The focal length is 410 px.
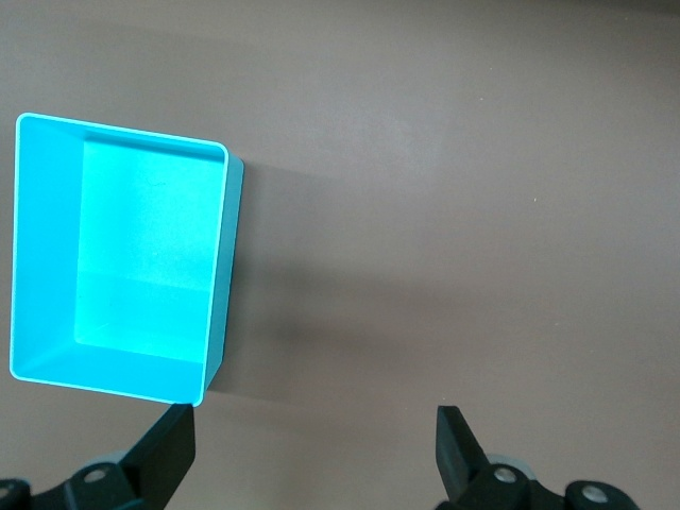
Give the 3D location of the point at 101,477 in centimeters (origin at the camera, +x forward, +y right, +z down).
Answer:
(10.2, -6.1, 5.5)

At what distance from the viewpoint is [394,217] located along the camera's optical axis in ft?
1.817

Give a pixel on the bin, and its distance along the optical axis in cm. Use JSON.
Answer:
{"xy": [118, 261], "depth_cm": 57.4}

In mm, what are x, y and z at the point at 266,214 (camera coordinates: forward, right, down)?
(559, -105, -62)

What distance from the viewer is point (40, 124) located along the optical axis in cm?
46.2

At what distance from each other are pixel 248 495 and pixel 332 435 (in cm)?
16.9

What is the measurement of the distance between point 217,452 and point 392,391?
28.4 cm

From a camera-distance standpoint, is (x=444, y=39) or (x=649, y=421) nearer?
(x=444, y=39)

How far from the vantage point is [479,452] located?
0.386 ft

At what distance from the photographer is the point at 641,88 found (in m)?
0.516

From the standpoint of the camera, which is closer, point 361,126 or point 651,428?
point 361,126

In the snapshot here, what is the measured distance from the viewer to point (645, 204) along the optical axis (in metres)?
0.540

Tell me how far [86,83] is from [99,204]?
0.158 meters

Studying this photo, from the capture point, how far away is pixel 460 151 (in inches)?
21.12

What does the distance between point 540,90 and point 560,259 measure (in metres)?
0.223

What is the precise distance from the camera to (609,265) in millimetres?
555

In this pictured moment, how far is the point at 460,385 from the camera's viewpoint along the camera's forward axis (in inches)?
23.27

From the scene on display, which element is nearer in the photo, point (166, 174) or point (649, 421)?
point (166, 174)
